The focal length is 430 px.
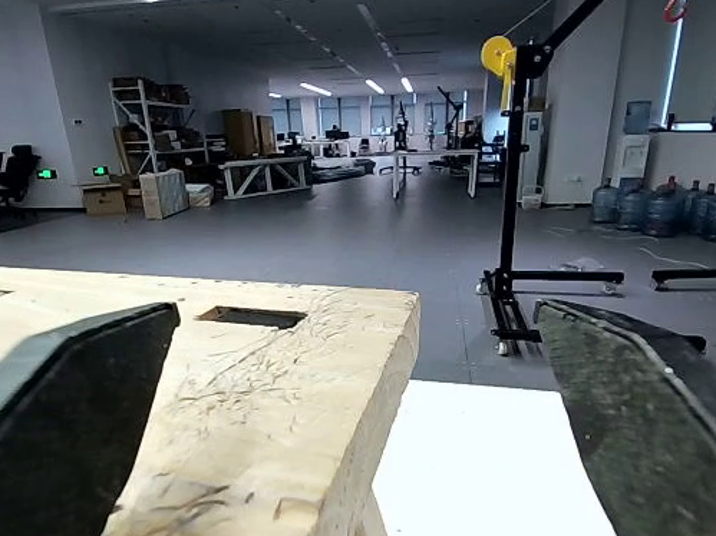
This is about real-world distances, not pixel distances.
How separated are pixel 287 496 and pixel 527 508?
0.303 metres

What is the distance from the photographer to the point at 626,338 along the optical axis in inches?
2.79

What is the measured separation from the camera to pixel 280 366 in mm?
134

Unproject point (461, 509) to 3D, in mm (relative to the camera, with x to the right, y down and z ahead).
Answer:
(77, 181, 321)

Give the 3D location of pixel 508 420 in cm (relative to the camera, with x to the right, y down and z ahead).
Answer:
(14.1, 14.3, 40.8)

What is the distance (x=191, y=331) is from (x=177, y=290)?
5.3 centimetres

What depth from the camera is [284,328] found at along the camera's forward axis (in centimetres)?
16.2

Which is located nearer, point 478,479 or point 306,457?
point 306,457

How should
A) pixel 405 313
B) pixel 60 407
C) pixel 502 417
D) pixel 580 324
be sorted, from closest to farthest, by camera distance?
pixel 60 407, pixel 580 324, pixel 405 313, pixel 502 417

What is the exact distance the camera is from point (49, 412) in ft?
0.191

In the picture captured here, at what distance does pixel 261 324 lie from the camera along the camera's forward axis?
16.7 cm

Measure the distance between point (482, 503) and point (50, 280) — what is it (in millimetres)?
325

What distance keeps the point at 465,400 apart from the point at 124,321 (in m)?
0.409

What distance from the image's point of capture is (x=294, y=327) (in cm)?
16.1

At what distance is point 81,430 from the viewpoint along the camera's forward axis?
6.4cm

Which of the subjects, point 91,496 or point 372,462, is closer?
point 91,496

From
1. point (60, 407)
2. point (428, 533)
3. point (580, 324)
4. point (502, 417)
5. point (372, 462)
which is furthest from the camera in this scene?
point (502, 417)

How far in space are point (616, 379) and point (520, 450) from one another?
34.6 cm

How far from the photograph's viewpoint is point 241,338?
0.154 metres

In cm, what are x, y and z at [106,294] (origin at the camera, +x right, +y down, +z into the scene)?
(-12.1, 1.3, 20.5)

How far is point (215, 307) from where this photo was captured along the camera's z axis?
186 mm

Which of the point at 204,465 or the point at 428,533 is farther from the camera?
the point at 428,533

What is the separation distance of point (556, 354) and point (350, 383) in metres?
0.057
